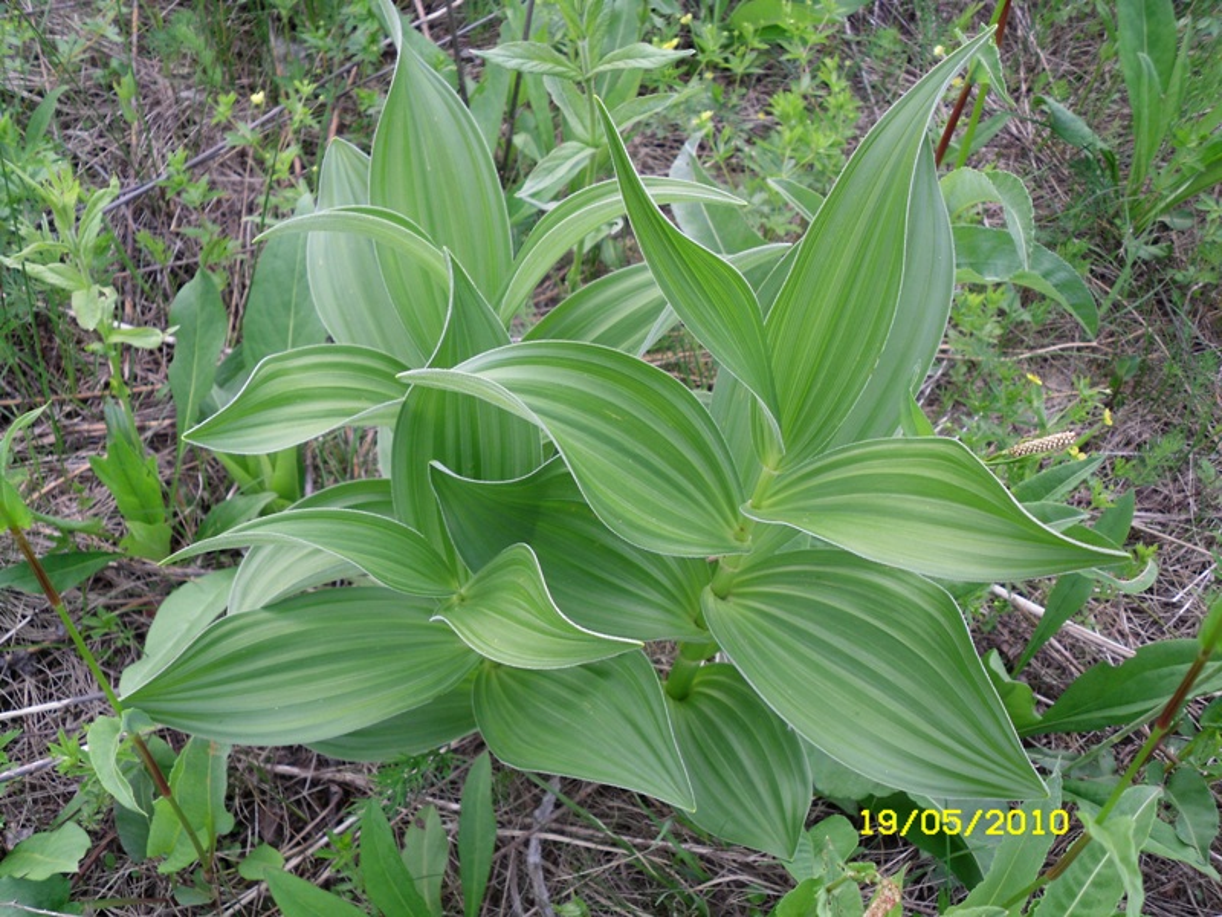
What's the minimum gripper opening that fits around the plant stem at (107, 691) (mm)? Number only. 4
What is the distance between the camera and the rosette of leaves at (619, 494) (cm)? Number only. 59.5
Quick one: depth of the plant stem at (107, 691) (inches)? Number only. 25.4
